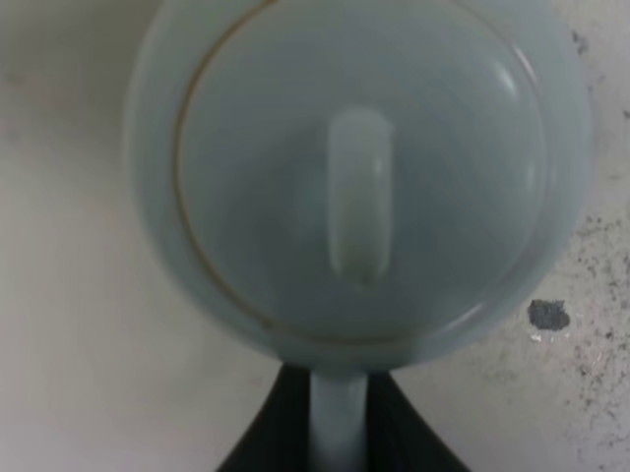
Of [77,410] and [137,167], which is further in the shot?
[77,410]

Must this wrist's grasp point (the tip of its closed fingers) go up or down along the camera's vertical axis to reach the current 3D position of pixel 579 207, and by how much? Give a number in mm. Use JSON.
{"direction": "up", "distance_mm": 38}

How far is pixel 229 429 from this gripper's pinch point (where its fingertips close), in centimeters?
6.7

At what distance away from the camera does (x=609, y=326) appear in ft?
0.511

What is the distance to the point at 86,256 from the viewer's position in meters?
0.167

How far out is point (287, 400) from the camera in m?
0.102

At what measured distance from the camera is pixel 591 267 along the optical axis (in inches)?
5.98

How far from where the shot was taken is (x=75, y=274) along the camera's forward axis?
0.169 meters

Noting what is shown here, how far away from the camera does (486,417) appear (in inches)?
6.58

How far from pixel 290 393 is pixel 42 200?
0.099 meters

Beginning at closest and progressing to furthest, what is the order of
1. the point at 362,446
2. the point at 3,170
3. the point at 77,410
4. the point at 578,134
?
the point at 362,446 → the point at 578,134 → the point at 3,170 → the point at 77,410

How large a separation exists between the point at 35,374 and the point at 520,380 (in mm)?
140

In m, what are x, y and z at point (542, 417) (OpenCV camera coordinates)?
(0.061, 0.049, 0.165)

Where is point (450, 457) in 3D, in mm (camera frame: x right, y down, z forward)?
(19, 31, 86)

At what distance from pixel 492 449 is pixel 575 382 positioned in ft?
0.099

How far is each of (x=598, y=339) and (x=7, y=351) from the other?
16.7cm

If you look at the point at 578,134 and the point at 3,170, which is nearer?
the point at 578,134

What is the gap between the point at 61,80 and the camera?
153mm

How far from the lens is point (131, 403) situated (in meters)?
0.179

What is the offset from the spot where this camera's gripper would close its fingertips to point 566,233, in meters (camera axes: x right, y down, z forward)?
(0.057, -0.032, 0.025)

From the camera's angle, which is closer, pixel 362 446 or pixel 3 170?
pixel 362 446

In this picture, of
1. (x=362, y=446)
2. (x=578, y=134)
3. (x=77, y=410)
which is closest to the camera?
(x=362, y=446)

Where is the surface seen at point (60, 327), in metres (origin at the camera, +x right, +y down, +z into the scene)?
(-0.075, 0.025, 0.174)

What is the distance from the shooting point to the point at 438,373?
16.5 cm

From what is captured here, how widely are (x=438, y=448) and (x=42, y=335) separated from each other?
132 millimetres

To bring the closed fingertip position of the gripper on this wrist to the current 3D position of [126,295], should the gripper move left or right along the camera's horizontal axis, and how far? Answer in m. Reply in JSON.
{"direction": "left", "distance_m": 0.058}

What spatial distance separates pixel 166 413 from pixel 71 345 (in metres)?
0.034
